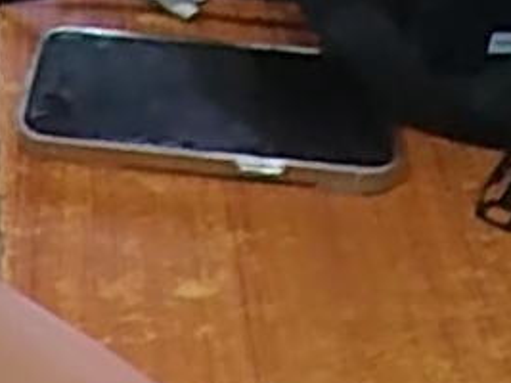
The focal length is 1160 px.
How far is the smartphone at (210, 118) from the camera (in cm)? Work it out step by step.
Opposite edges: (25, 88), (395, 129)
Physical span parallel to the image plane: about 15.0 cm
Span in the image = sqrt((395 - 25)^2 + (129 - 88)^2) = 372 px
Depth = focal length * physical span / span in the image = 1160 * 15.0 / 372 = 46.8 cm
